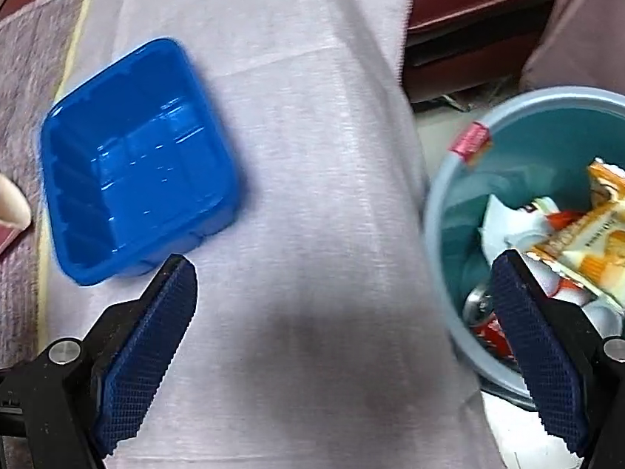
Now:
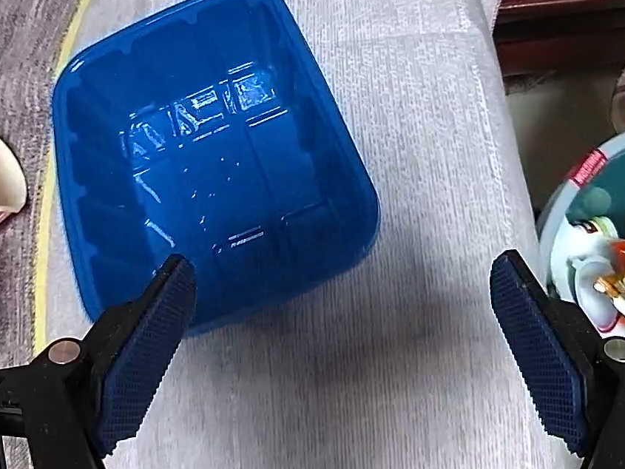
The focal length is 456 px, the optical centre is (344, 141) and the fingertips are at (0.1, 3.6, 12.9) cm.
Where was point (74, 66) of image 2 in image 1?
[53, 112]
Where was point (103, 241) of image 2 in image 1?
[74, 224]
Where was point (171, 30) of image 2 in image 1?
[117, 81]
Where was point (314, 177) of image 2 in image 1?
[216, 171]
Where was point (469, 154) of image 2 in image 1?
[328, 134]
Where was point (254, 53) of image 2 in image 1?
[178, 91]
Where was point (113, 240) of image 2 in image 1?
[82, 225]
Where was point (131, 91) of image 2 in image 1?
[97, 129]
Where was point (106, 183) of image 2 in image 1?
[79, 189]
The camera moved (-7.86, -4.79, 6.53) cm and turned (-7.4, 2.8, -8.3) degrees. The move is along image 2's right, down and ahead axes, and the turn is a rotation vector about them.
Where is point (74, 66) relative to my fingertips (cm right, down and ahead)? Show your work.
Same point in image 1: (53, 112)
Lens distortion: too large to triangulate
Depth by eye ≈ 19.0 cm
Right of the camera ≈ -13.0 cm
Down from the camera ≈ -3.7 cm
From the fingertips = (right, down, depth) - fingertips = (-13.0, -3.7, 19.0) - (0.1, 3.6, 12.9) = (-13.1, -7.3, 6.1) cm
Would closing now pinch that exact spot? no
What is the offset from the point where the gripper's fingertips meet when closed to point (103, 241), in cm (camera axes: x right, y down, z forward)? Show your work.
Same point in image 1: (74, 224)
Lens distortion: large, but it mostly cancels out here
With the camera's turn undone = (74, 224) rotated by (7.4, -2.8, 8.3) degrees = (41, 124)
Disparity in y = 124 - 241 = -117 px
Pixels from centre = 124 - 141 = -17 px
Depth = (focal length * move down - pixels from centre * move ahead) / disparity = (456 * (-4.79) - (-17) * 6.53) / (-117) = (-2184.24 - (-111.01)) / (-117) = -2073.23 / (-117) = 17.7 cm
Right of the camera ≈ -10.6 cm
Down from the camera ≈ 4.4 cm
From the fingertips = (right, down, depth) - fingertips = (-10.6, 4.4, 17.7) - (0.1, 3.6, 12.9) = (-10.7, 0.8, 4.8) cm
Would closing now pinch that exact spot? no
